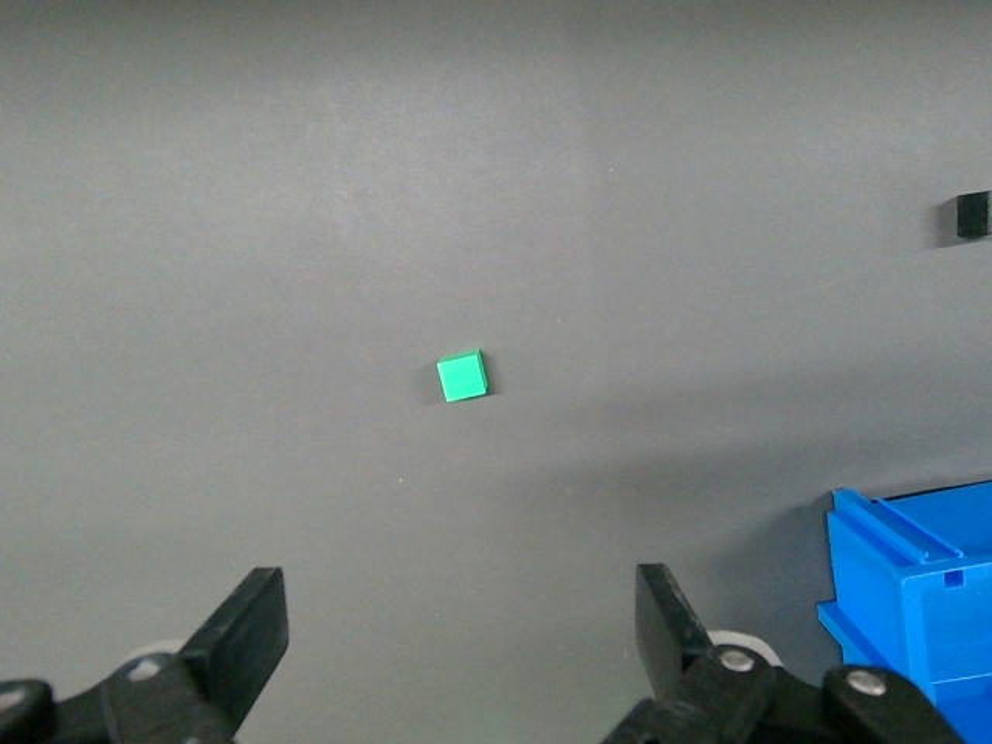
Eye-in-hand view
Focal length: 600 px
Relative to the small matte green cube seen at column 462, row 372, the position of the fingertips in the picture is lower.
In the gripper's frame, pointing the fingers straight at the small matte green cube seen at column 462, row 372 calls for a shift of 0.023 meters left and 0.036 meters up.
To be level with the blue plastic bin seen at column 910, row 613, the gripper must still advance 0.265 meters.
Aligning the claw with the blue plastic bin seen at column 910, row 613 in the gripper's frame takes 0.312 meters right and 0.135 meters down.
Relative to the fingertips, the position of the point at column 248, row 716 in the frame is lower.
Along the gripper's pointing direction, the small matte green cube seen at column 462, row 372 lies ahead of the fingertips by 0.362 meters.
